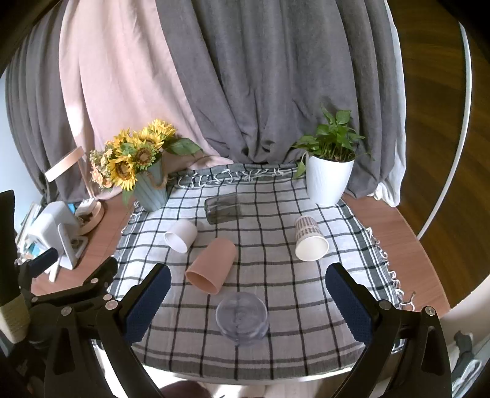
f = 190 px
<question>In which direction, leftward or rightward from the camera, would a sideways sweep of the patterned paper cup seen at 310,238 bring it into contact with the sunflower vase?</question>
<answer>leftward</answer>
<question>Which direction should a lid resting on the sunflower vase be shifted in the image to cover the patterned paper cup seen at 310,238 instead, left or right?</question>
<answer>right</answer>
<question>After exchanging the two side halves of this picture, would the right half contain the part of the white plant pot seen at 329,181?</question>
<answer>no</answer>
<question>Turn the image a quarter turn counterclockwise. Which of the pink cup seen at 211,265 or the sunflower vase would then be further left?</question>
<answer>the sunflower vase</answer>
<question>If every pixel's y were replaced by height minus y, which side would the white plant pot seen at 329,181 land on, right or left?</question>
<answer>right</answer>
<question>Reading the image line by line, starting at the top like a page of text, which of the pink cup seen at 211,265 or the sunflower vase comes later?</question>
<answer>the pink cup</answer>
